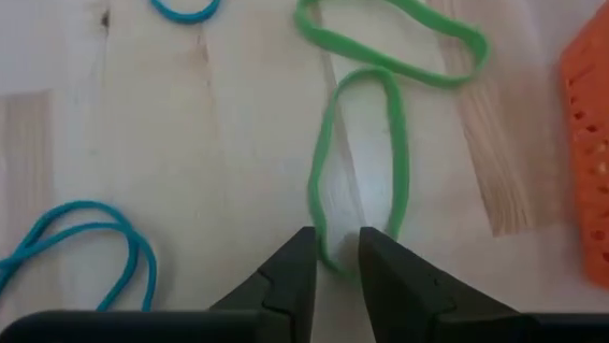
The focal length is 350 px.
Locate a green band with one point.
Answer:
[358, 169]

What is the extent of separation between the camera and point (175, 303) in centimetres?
10.4

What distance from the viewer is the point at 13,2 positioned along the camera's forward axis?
0.123m

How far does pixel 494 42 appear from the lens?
14.0 centimetres

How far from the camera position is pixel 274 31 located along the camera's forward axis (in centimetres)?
13.1

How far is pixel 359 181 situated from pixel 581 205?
0.076m

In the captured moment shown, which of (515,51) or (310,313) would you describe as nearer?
(310,313)

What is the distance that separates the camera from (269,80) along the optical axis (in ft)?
0.412

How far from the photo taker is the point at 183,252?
108 millimetres

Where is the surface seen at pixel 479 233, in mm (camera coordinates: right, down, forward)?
(61, 22, 120)

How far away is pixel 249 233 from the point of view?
0.112 meters

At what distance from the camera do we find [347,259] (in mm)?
113

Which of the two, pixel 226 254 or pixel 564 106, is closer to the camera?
pixel 226 254

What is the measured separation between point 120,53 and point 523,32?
0.510 feet

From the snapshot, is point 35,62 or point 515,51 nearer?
point 35,62

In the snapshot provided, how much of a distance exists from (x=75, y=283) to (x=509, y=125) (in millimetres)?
157

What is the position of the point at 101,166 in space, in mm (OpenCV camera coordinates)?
(-65, -2, 112)

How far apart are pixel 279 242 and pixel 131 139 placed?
0.059 m
